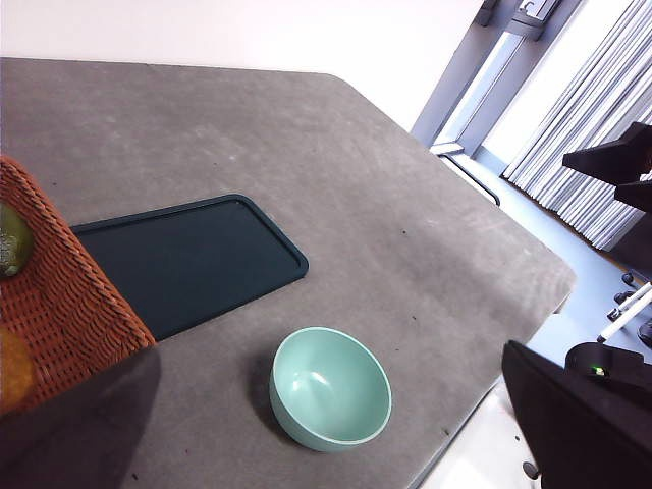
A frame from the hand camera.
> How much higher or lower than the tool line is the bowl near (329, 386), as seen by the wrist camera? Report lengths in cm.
Approximately 23.6 centimetres down.
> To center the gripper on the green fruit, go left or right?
It's left for the green fruit.
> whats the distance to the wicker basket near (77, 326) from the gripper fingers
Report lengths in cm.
My estimate: 35.2 centimetres.
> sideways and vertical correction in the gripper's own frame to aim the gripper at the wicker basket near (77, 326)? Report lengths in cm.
It's 21.9 centimetres left and 13.3 centimetres down.
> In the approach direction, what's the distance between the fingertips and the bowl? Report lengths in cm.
Something like 29.4 centimetres.
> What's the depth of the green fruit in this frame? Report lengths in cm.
39.5 centimetres from the camera.
